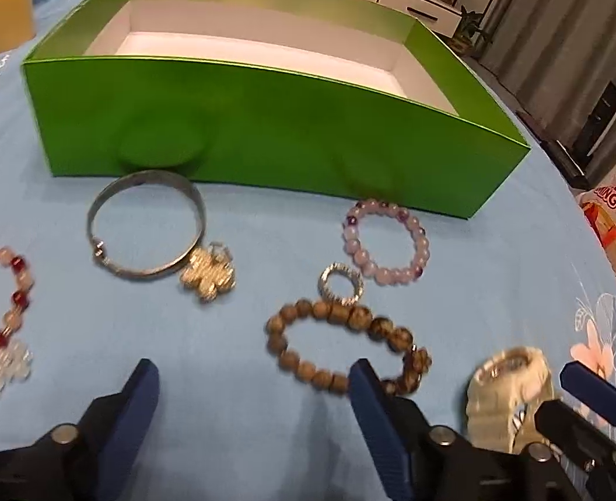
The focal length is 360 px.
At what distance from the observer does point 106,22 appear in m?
0.19

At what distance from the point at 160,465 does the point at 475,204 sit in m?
0.23

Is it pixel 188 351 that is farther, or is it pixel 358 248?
pixel 358 248

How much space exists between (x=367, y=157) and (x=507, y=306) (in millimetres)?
133

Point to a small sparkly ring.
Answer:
[340, 284]

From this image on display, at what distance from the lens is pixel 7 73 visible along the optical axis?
19.3cm

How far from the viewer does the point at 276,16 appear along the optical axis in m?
0.28

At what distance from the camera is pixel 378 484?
125mm

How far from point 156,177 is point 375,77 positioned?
0.25m

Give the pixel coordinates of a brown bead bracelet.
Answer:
(340, 346)

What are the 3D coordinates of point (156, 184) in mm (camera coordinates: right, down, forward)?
(-78, -35, 173)

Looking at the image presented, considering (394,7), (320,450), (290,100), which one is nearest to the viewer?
(320,450)

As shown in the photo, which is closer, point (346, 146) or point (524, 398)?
point (524, 398)

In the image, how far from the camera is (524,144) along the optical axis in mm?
188

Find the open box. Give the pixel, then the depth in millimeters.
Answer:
(253, 135), 163 millimeters

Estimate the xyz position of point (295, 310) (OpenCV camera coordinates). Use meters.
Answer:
(-0.005, 0.026, 0.153)

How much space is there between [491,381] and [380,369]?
2.20 inches

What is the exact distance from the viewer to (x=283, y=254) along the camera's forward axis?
0.571 ft

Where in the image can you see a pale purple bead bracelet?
(386, 241)

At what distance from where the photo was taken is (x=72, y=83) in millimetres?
117

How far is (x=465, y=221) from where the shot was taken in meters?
0.24

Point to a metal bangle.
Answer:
(145, 225)
